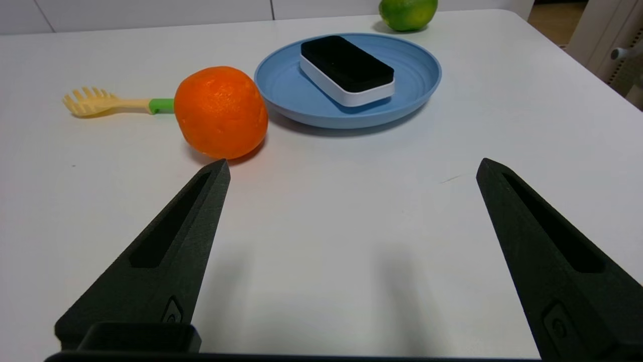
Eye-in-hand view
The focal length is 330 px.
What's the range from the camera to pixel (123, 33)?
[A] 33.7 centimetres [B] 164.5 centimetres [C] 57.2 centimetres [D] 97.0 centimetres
[C] 57.2 centimetres
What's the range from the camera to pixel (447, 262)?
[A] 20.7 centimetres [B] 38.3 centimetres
[A] 20.7 centimetres
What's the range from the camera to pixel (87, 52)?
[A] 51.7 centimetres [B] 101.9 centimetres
[A] 51.7 centimetres
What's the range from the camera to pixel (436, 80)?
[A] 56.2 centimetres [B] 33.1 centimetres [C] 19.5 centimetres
[B] 33.1 centimetres
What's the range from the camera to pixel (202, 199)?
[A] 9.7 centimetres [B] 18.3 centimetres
[A] 9.7 centimetres
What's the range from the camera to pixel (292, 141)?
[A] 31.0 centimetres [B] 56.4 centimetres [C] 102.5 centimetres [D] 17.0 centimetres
[A] 31.0 centimetres
